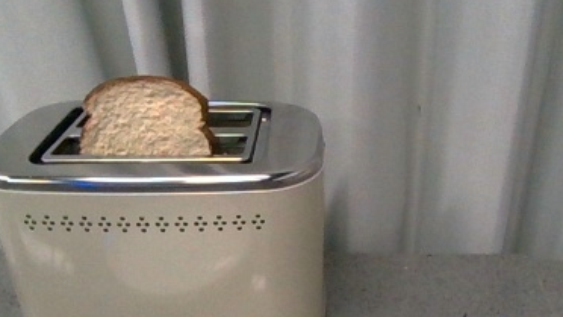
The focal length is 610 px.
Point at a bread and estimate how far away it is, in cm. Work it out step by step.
Position in the image: (143, 114)
Edges: (88, 116), (206, 116)
Size in the image = 206 - 88 = 118 px
Real size ~ 8.7 cm
Distance = focal length * real size / size in the image = 610 * 8.7 / 118 = 45.0 cm
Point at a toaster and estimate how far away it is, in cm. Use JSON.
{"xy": [149, 263], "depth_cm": 43.7}
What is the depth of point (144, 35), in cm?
56.1
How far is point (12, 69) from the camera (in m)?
0.56
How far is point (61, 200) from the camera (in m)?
0.41
